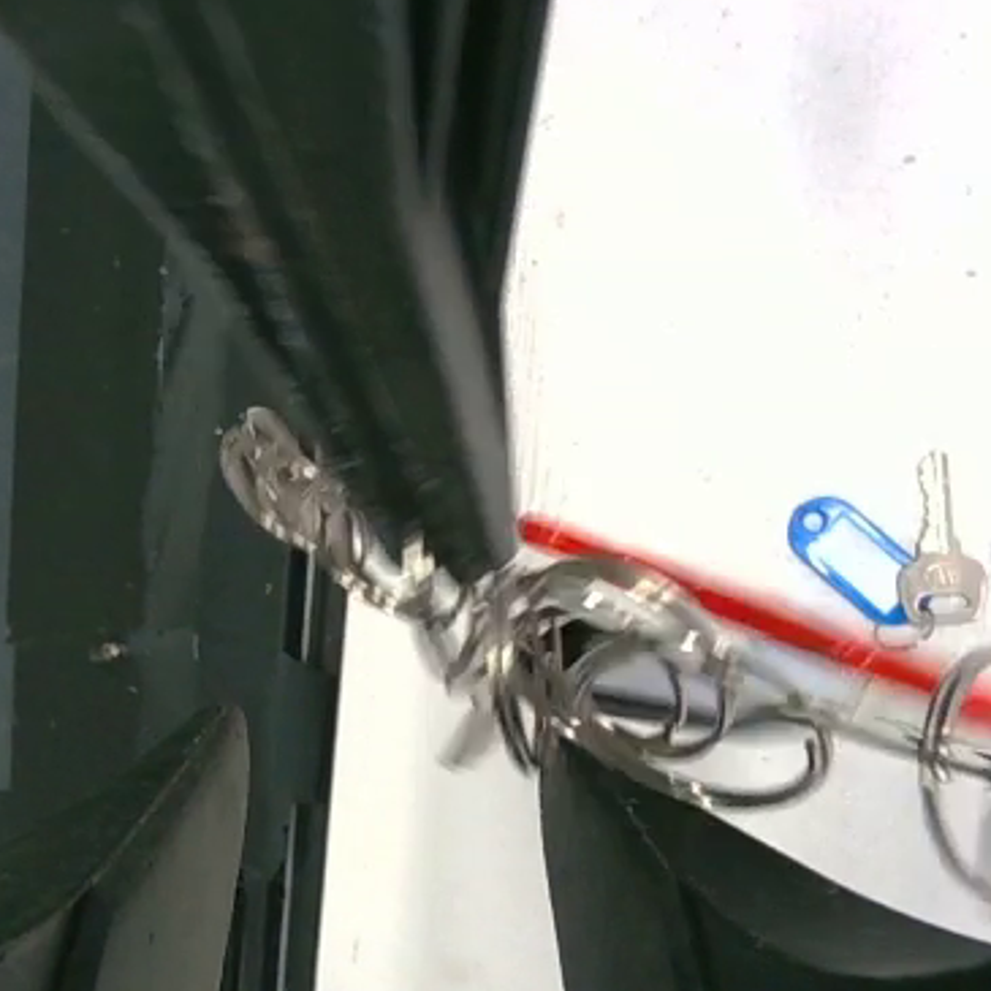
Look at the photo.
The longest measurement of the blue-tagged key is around 1.5 in.
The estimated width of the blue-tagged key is 0.9 in.
